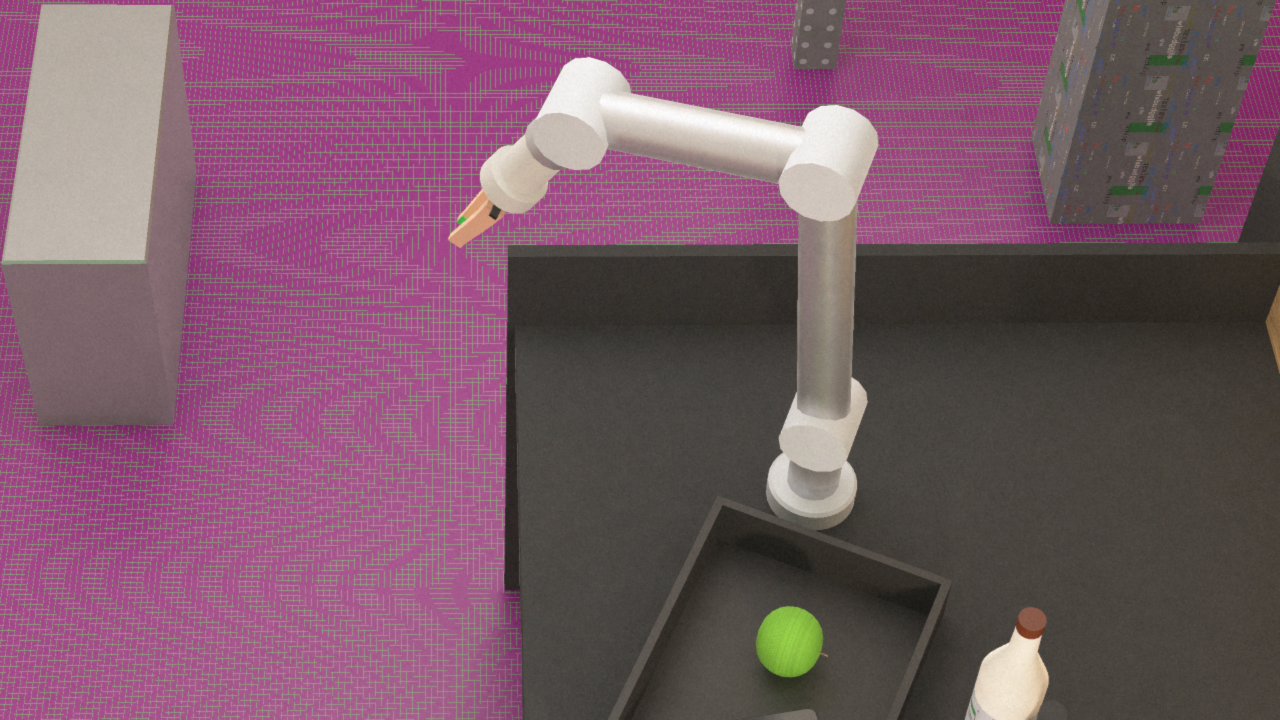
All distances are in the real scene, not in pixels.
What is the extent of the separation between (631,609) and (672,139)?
0.621 metres

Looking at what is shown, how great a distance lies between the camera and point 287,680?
355.8cm

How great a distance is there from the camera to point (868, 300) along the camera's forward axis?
318.5cm

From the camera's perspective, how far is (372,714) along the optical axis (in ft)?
11.577

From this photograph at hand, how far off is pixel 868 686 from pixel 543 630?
1.284ft

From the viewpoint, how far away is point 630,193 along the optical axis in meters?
4.205

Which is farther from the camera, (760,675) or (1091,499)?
(1091,499)

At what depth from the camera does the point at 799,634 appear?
2.813m

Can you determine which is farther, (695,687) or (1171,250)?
(1171,250)

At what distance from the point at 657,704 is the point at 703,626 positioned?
0.123 m

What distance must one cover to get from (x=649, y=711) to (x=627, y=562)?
0.212 meters

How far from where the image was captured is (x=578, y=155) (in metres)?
2.663

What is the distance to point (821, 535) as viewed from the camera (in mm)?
2911

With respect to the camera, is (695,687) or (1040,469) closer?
(695,687)

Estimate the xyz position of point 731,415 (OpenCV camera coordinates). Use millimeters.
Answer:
(117, 71, 3115)

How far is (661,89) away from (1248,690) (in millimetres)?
1852

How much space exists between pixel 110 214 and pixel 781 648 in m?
1.343

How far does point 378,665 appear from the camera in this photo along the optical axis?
3.581 meters

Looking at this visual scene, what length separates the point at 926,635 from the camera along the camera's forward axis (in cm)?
282.9

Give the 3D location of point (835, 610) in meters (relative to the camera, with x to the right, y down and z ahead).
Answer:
(0.236, 0.303, 2.931)

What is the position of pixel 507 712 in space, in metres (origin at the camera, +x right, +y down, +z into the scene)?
(-0.193, 0.515, 3.542)
